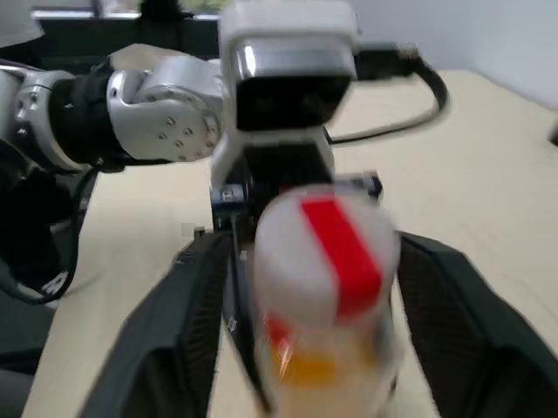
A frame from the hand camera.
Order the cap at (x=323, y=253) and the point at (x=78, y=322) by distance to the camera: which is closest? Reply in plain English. Between the point at (x=78, y=322) and the cap at (x=323, y=253), the nearer to the camera turns out to be the cap at (x=323, y=253).
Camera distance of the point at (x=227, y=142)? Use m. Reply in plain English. The point at (x=227, y=142) has a depth from the camera of 0.155 meters.
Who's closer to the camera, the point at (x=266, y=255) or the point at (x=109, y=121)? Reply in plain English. In this photo, of the point at (x=266, y=255) and the point at (x=109, y=121), the one closer to the camera is the point at (x=266, y=255).
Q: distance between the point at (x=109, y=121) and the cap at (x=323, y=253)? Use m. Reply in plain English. The segment joining the point at (x=109, y=121) and the cap at (x=323, y=253) has a length of 0.185 meters.
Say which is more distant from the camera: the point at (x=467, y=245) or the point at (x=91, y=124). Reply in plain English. Between the point at (x=467, y=245) and the point at (x=91, y=124), the object deeper in the scene is the point at (x=467, y=245).
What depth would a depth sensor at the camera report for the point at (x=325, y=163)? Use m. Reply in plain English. The range from the camera to the point at (x=325, y=163) is 0.159 meters.
